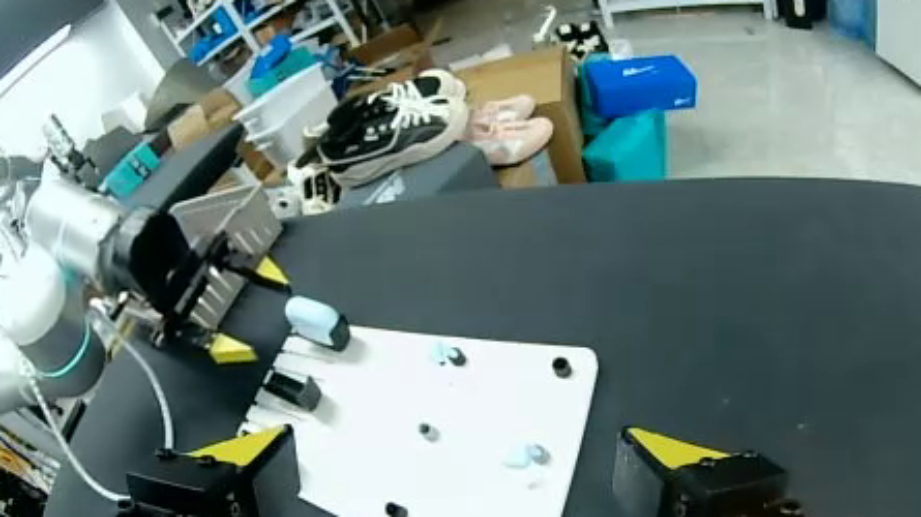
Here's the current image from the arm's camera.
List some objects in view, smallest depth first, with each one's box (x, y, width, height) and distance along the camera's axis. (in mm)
black and white sneaker: [317, 77, 153, 109], 774 mm
black and white sneaker: [327, 68, 139, 66], 836 mm
pink shoe: [470, 118, 83, 50], 884 mm
pink shoe: [472, 95, 64, 29], 979 mm
cardboard box: [459, 48, 127, 136], 1123 mm
teal box: [584, 110, 85, 72], 1126 mm
blue box: [586, 56, 111, 62], 1127 mm
white plastic bin: [236, 64, 101, 104], 1646 mm

